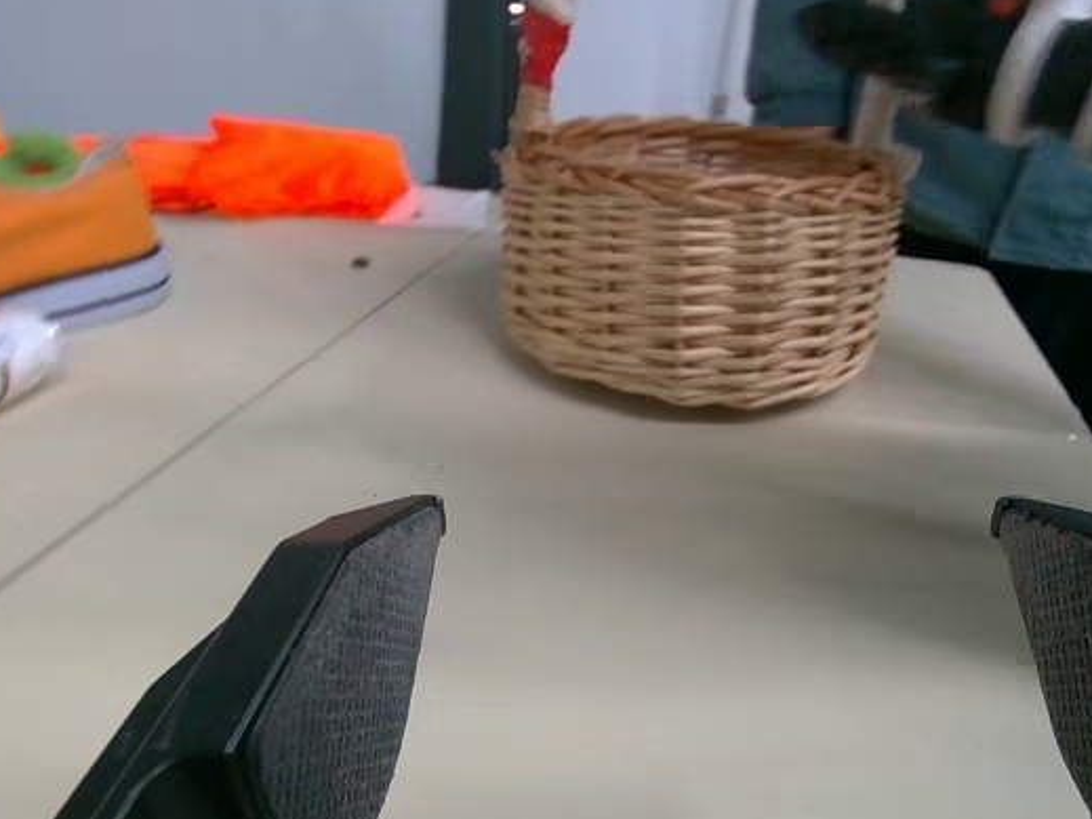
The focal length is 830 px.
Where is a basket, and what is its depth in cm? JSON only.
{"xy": [701, 255], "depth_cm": 33.8}
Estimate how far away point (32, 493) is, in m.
0.283
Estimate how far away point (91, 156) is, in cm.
40.2
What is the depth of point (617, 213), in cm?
34.1
